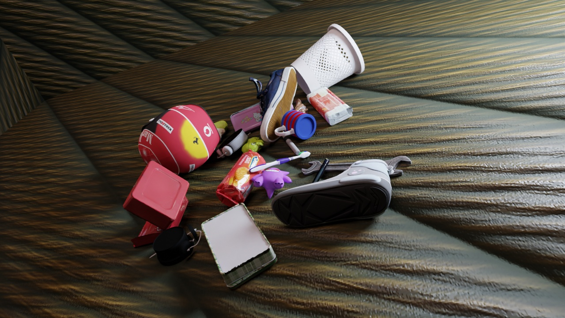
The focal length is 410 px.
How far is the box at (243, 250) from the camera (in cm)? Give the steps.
Endpoints: (221, 212), (254, 276)
Real span ≈ 15.3 cm
Span in pixels = √((254 − 221)² + (276 − 212)²) = 72 px
Depth = focal length × real span / span in pixels = 410 × 15.3 / 72 = 87.1 cm
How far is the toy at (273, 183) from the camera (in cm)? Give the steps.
Endpoints: (251, 179), (291, 181)
Real span ≈ 10.2 cm
Span in pixels = √((291 − 251)² + (181 − 179)²) = 40 px
Depth = focal length × real span / span in pixels = 410 × 10.2 / 40 = 104.5 cm
